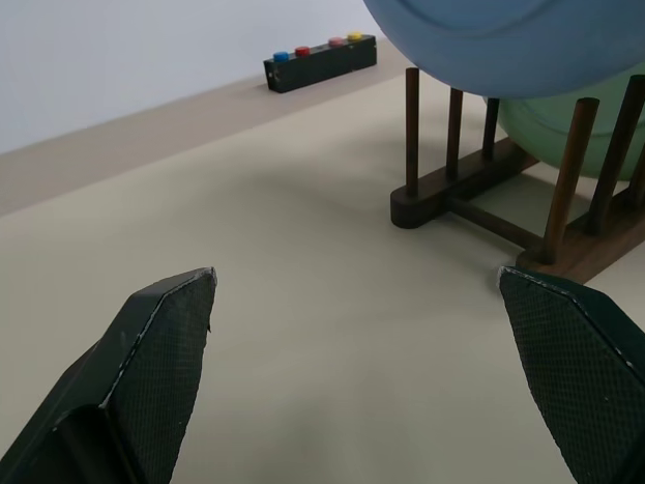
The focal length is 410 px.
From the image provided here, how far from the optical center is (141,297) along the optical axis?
0.075m

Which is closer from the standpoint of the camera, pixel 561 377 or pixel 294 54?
pixel 561 377

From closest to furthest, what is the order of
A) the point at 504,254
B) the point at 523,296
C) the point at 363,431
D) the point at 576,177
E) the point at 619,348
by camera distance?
the point at 619,348, the point at 523,296, the point at 363,431, the point at 576,177, the point at 504,254

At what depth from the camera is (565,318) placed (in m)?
0.075

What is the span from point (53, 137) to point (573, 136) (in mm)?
583

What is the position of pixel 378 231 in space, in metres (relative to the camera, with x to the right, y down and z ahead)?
(0.036, -0.007, 0.267)

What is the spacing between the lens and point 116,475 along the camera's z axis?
0.198ft

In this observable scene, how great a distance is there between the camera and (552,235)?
0.640 ft

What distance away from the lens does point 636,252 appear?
22.9cm

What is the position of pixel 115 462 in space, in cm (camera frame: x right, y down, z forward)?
(-3.1, 3.3, 5.9)

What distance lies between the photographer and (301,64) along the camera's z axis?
558 mm

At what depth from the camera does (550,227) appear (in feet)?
0.637

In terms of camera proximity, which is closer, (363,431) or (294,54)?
(363,431)

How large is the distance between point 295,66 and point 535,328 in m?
0.542

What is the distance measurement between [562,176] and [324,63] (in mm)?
467

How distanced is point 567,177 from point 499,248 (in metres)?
0.071

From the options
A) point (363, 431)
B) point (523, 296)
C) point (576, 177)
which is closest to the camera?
point (523, 296)

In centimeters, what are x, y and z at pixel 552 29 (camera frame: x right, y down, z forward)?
(8.9, -8.2, 15.7)

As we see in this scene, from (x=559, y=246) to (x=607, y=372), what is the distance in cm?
15.3

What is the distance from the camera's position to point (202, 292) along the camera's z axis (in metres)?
0.095

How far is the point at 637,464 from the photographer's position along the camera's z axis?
0.193 ft

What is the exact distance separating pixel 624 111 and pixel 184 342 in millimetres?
207

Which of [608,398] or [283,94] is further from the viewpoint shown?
[283,94]
